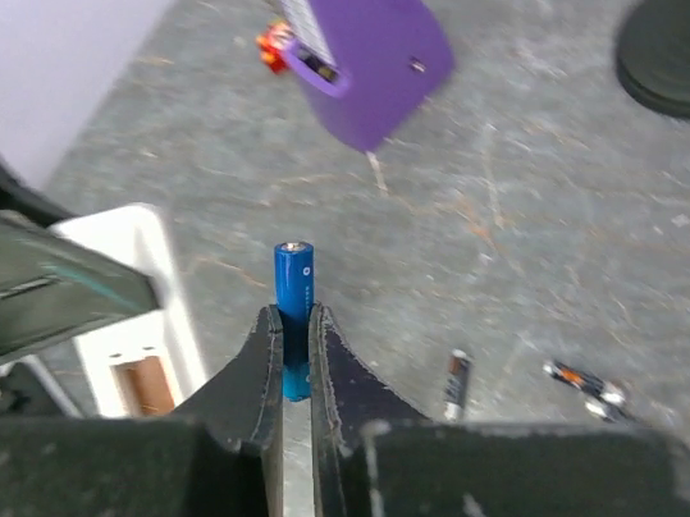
How far is pixel column 234, row 31 from where the picture was taken? -> 57.3 cm.
I'd like to know which is nearer the camera: pixel column 566, row 58 or pixel column 202, row 257. -> Pixel column 566, row 58.
I need to know if pixel column 487, row 51 is closer than 90 cm to the camera. Yes or no? -> Yes.
How far away does pixel column 330, row 186 sit from the point where this was shot? -> 44.9 cm.
what is distance of pixel column 389, row 21 to the camera -> 38.3 cm.
What's the camera depth reading for pixel column 377, row 337? -> 38.7 cm.
What is the true 3D distance from pixel column 202, row 257 to pixel column 566, row 58? -> 32.5 cm.
